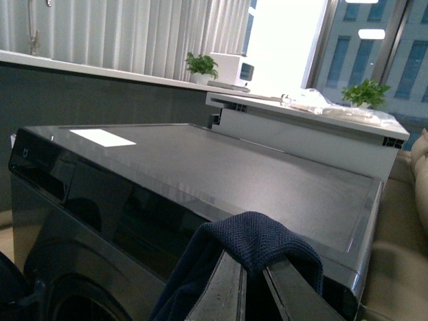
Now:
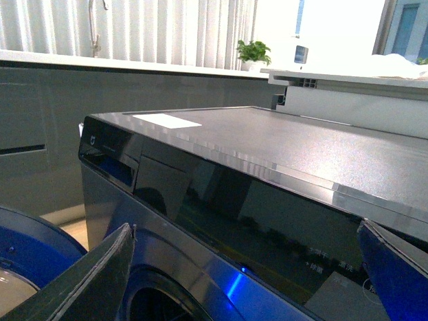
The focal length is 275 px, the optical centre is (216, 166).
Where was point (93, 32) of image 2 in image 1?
[32, 27]
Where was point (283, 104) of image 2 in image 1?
[218, 123]
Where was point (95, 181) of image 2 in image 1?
[26, 192]
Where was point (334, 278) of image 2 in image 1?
hidden
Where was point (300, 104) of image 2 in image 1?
[233, 126]
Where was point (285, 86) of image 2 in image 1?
[220, 108]
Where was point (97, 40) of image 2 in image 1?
[36, 36]
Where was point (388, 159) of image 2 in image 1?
[286, 184]
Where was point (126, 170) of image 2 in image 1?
[58, 184]
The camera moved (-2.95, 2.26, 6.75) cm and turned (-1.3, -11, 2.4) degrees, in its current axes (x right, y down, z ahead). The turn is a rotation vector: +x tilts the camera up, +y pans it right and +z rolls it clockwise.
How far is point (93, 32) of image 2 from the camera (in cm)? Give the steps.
In image 1: (32, 27)
Lens distortion: small
With the camera's turn undone = (32, 27) rotated by (1.3, 11, -2.4) degrees = (94, 40)
Shift in y = 40 − 32 = 8 px, too small to triangulate
Estimated depth ≈ 177.8 cm
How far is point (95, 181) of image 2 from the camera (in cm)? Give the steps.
In image 1: (26, 192)
Lens distortion: small
With the camera's turn undone = (26, 192) rotated by (1.3, 11, -2.4) degrees = (97, 189)
Shift in y = 189 − 181 = 8 px, too small to triangulate
Estimated depth ≈ 49.6 cm
